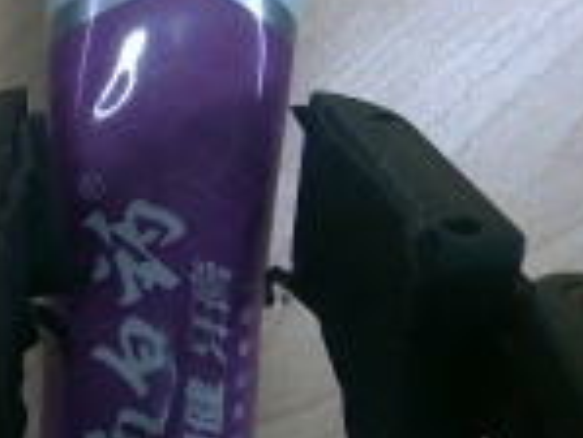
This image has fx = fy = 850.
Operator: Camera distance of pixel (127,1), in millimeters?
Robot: Approximately 104 mm.
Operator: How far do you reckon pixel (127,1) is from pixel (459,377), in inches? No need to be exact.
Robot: My estimate is 2 in.
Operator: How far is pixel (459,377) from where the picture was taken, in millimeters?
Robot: I'd estimate 82 mm.
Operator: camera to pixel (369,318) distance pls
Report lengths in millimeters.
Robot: That's 87 mm.
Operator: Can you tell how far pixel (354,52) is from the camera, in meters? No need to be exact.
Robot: Roughly 0.13 m.
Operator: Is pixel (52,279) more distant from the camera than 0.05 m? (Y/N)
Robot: Y
